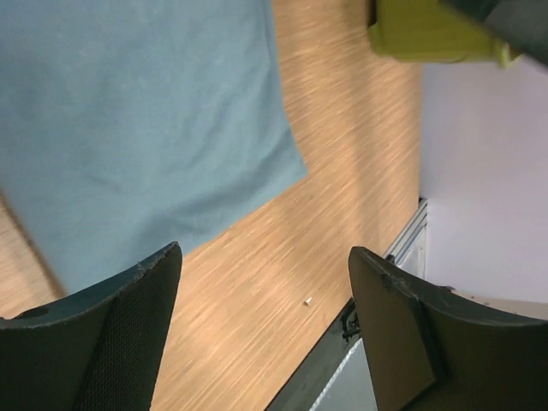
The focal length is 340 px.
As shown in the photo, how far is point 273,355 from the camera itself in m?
0.449

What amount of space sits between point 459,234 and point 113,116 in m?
0.819

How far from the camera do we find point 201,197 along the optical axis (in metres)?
0.287

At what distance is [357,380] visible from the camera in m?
0.697

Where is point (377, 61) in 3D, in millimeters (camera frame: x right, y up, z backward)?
(153, 218, -499)

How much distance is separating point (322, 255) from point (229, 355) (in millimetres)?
193

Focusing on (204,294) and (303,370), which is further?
(303,370)

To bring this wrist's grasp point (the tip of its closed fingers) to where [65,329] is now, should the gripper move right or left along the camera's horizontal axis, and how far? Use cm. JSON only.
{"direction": "left", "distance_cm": 3.6}

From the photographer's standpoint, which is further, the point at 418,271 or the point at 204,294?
the point at 418,271

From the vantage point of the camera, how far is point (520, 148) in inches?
25.23

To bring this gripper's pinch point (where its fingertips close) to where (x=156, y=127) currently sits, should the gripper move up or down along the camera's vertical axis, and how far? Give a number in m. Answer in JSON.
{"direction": "up", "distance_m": 0.079}

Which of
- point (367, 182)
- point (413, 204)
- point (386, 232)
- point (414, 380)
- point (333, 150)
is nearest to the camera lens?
point (414, 380)

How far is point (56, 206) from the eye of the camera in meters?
0.211

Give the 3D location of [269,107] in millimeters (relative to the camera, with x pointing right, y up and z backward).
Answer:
(-6, 100, -335)

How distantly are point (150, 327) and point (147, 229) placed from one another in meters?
0.162

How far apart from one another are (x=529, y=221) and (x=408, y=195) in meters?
0.254

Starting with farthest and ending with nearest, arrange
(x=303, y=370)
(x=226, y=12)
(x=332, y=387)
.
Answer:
(x=332, y=387), (x=303, y=370), (x=226, y=12)

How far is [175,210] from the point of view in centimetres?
27.3

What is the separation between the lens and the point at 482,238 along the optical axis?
0.780 metres

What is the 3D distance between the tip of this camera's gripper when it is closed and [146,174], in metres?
0.147

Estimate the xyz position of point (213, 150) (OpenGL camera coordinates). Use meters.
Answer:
(-0.054, 0.050, -0.295)

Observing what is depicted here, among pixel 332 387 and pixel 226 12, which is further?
pixel 332 387

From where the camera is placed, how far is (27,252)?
21.0 centimetres

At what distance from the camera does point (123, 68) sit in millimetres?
230

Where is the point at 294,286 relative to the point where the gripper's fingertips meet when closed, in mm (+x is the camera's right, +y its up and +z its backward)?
(29, -88, -304)

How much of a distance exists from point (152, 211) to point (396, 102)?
1.582ft

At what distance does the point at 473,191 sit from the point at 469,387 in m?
0.788
